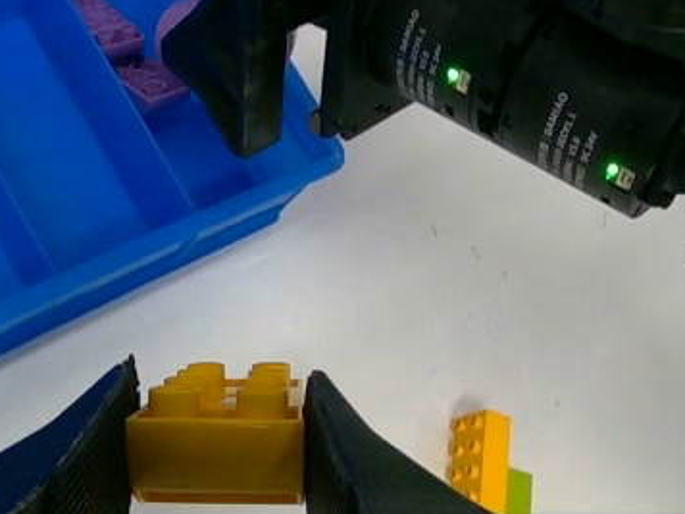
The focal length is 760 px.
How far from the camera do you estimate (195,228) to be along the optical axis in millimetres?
366

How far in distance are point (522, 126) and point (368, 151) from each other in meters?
0.319

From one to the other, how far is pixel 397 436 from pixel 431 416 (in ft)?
0.101

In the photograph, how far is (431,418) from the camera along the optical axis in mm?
497

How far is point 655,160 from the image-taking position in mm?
221

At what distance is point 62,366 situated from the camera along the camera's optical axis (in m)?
0.389

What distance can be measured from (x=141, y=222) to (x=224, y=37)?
0.601 feet

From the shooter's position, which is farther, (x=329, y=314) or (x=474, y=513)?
(x=329, y=314)

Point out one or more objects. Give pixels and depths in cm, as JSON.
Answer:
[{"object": "yellow-orange brick", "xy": [214, 437], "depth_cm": 12.7}]

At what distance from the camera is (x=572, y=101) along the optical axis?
0.745 ft

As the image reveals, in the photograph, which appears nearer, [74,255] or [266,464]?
[266,464]

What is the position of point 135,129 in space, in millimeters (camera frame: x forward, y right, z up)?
(404, -113, 69)

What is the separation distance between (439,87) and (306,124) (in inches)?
7.29

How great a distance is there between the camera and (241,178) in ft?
1.592

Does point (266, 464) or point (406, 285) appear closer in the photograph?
point (266, 464)

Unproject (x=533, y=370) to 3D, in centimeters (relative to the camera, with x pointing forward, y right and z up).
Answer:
(55.6, 13.6, -8.2)

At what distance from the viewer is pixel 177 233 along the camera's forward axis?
36.0 centimetres

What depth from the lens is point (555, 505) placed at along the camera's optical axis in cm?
52.1
